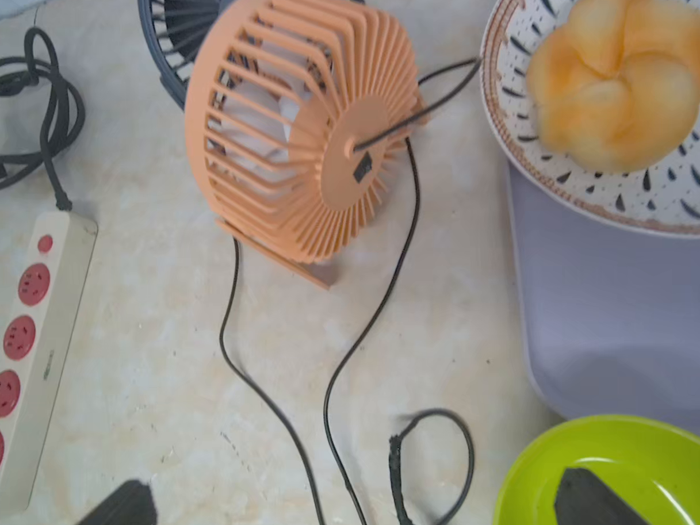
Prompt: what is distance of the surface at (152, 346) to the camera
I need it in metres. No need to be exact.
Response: ~0.32 metres.

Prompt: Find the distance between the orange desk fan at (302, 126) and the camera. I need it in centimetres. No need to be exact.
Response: ~16 centimetres.

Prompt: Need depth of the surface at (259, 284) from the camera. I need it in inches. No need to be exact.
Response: ~12 inches.

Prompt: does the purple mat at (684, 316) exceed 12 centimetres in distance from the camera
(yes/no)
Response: Yes.

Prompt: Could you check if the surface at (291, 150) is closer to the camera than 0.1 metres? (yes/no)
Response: No.

